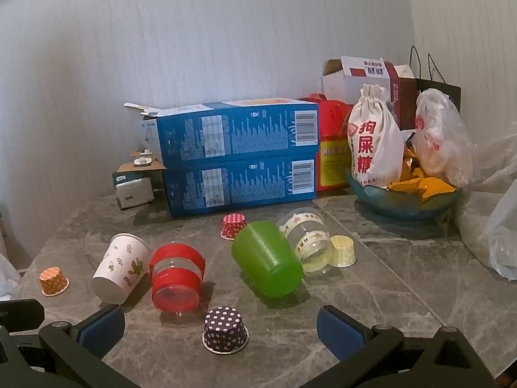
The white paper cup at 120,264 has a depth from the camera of 37.5 cm.
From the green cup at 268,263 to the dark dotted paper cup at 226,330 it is 9.8 cm.
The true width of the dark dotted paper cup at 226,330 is 4.8 cm.
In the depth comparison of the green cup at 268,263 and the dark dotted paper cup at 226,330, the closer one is the dark dotted paper cup.
